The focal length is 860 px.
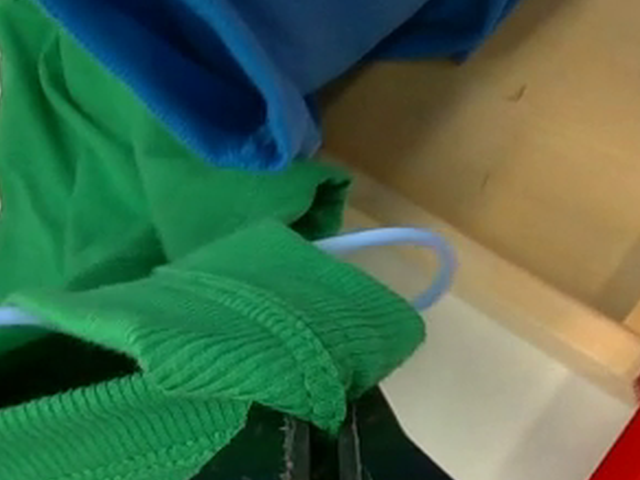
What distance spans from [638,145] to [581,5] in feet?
0.288

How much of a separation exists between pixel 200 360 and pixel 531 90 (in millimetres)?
339

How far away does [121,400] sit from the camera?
135mm

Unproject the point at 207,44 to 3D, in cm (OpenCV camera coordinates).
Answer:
(-2.8, -4.9, 21.8)

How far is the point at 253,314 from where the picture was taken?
127mm

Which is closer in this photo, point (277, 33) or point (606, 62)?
point (277, 33)

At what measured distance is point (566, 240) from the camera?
38.1cm

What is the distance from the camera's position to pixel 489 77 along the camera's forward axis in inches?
17.09

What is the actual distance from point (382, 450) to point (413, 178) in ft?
1.094

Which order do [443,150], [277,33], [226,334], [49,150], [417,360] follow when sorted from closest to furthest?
1. [226,334]
2. [277,33]
3. [417,360]
4. [443,150]
5. [49,150]

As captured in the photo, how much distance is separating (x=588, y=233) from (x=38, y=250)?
11.50 inches

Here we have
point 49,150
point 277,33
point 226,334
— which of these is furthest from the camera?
point 49,150

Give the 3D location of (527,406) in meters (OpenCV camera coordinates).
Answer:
(0.089, 0.072, 0.364)

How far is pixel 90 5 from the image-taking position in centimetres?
19.3

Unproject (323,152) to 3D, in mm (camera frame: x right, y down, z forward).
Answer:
(2, -46, 456)

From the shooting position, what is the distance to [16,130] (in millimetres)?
501

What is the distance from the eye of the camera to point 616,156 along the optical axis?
0.389 meters

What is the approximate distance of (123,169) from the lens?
43.2cm

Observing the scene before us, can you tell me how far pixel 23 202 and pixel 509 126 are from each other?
275mm

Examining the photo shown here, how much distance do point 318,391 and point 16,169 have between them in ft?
1.398

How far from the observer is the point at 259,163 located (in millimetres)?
225
